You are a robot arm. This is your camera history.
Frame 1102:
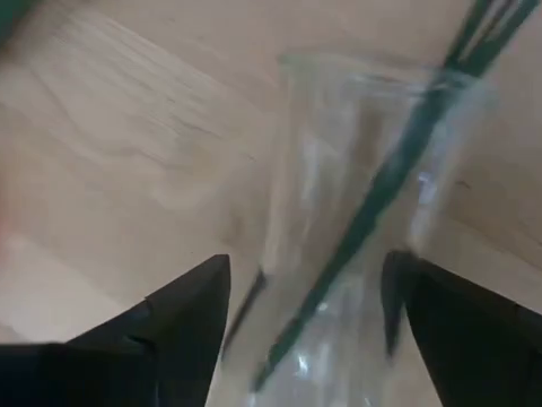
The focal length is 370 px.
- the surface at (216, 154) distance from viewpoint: 11cm.
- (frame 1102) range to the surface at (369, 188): 10cm.
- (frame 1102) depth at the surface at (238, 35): 10cm.
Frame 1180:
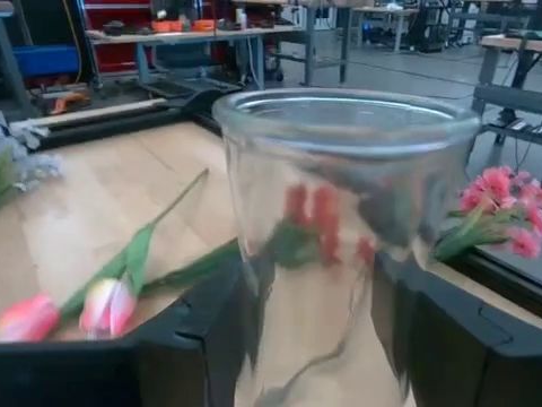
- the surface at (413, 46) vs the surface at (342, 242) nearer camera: The surface at (342, 242).
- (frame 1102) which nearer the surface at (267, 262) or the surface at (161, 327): The surface at (161, 327).
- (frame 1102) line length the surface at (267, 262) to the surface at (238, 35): 7cm.
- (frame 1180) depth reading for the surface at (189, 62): 357cm.
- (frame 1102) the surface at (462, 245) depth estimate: 10cm.
